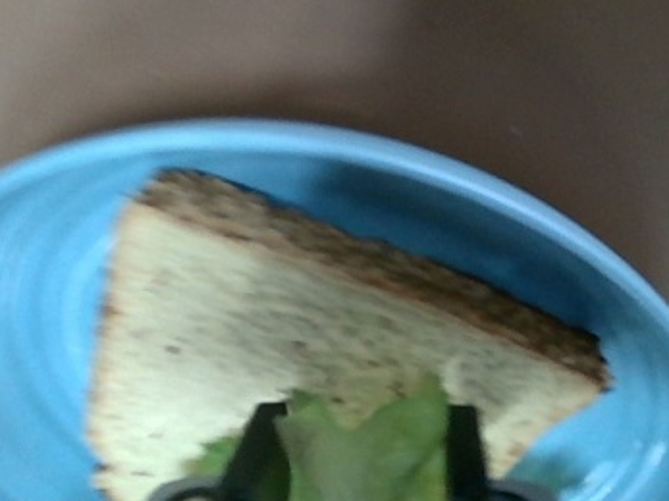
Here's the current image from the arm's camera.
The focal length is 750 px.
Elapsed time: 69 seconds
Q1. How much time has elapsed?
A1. The elapsed time is 69 seconds.

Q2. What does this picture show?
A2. A slice of bread with a dark brown crust sits in a blue dish on a brownish surface, with a dark gripper holding something green and leafy in front of it.

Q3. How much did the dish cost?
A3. Can't tell from the photo.

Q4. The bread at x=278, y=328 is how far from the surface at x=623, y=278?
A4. 7 centimetres

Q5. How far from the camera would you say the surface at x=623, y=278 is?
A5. 14 centimetres

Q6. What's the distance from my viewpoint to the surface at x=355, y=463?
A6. 15 centimetres

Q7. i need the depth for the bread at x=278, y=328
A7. 16 centimetres

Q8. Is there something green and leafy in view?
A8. Yes, there is something green and leafy near the bottom of the photo.

